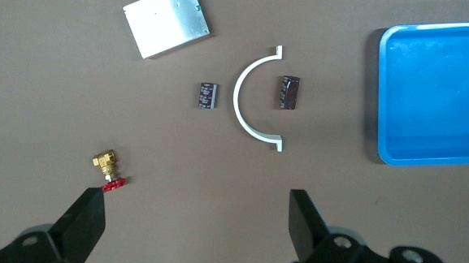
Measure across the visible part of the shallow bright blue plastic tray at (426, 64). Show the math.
Real size ≈ 26.1 cm
Opposite edges: (425, 24), (425, 164)
Apparent size = 164 - 24 = 140 px
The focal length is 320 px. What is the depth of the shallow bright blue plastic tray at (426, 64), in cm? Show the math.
Depth = focal length × real size / apparent size = 320 × 26.1 / 140 = 59.7 cm
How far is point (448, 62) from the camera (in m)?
0.60
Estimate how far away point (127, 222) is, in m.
0.65
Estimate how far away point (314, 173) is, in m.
0.63
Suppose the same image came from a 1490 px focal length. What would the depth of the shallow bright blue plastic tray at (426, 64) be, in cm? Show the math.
Depth = focal length × real size / apparent size = 1490 × 26.1 / 140 = 277.8 cm
